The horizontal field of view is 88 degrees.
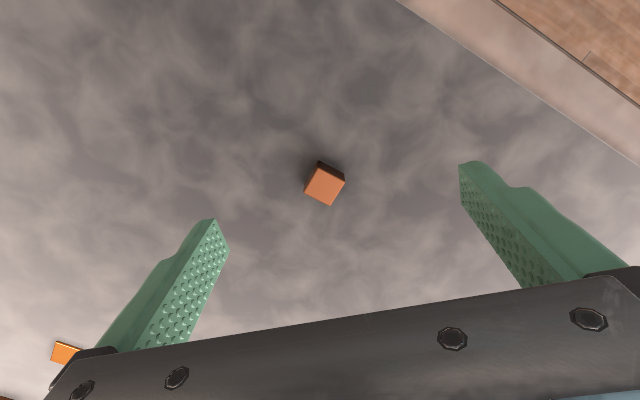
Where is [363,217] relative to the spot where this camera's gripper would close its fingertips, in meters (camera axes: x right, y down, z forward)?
(0.038, 0.013, 0.192)

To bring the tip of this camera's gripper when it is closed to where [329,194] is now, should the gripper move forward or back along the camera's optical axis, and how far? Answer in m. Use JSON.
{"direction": "forward", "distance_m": 0.156}

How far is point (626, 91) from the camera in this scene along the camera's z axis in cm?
106.1

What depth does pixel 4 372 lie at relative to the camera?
452mm

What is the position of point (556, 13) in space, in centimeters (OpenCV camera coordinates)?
(69.2, -54.6, 96.8)

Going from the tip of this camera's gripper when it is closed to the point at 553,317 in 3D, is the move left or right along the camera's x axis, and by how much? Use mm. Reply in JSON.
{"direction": "right", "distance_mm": 31}

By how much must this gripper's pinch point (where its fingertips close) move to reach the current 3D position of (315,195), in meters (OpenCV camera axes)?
(-0.011, -0.009, 0.157)

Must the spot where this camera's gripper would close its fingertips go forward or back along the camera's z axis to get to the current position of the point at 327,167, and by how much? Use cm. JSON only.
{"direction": "forward", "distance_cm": 15.7}

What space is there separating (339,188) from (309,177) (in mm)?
31

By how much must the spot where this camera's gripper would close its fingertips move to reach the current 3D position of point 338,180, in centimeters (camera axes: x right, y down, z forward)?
(1.0, -2.3, 15.0)

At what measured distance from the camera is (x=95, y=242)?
1.179 feet

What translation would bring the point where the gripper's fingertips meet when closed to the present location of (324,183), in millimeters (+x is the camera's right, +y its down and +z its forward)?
(-3, -20, 152)

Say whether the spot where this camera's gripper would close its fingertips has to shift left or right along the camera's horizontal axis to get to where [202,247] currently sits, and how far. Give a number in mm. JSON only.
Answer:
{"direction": "left", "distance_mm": 56}

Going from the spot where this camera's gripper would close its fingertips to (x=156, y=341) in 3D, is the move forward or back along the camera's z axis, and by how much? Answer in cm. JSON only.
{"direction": "back", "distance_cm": 5.1}

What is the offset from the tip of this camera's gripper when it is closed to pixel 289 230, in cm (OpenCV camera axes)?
(-3.9, 2.7, 19.9)

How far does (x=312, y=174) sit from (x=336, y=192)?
2.8 cm

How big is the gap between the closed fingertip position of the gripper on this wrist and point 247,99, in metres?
0.18

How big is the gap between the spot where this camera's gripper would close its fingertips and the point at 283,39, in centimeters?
18.6

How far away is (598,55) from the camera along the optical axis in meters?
1.02

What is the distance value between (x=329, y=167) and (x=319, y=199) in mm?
32
